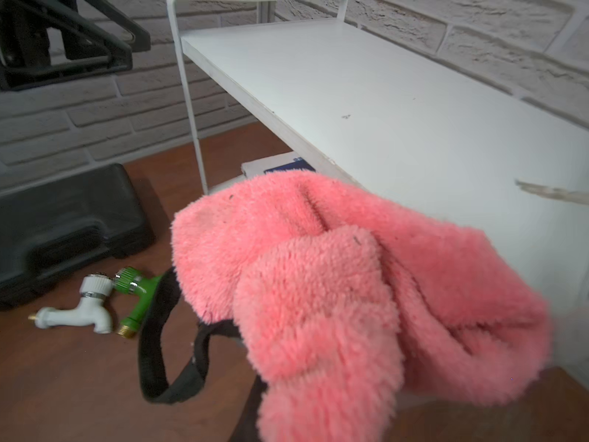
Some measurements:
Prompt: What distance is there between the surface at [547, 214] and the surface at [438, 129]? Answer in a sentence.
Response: The segment joining the surface at [547, 214] and the surface at [438, 129] has a length of 3 inches.

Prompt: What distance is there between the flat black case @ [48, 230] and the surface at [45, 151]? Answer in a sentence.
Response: The segment joining the flat black case @ [48, 230] and the surface at [45, 151] has a length of 11 inches.

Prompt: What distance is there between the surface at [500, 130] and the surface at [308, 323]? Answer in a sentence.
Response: The segment joining the surface at [500, 130] and the surface at [308, 323] has a length of 8 inches.

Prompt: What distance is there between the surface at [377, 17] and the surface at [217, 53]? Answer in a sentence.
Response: The segment joining the surface at [377, 17] and the surface at [217, 53] has a length of 15 inches.

